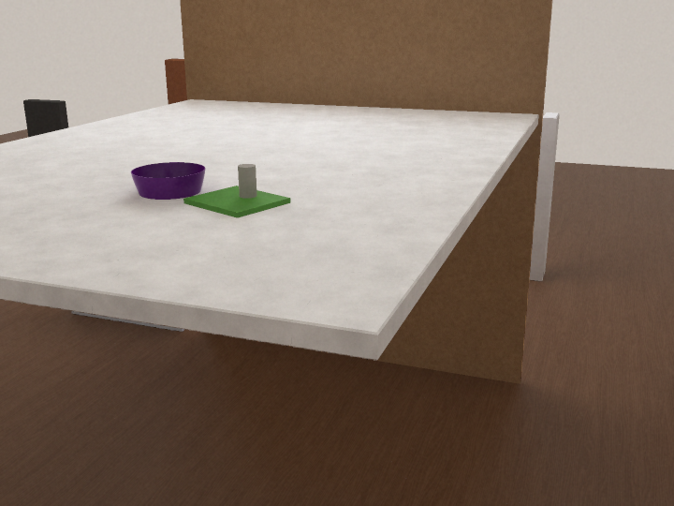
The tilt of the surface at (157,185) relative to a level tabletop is 77°.
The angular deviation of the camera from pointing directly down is 71°.
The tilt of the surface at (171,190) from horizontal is 74°.
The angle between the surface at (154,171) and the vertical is 14°.
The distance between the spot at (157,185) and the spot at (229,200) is 122 mm.
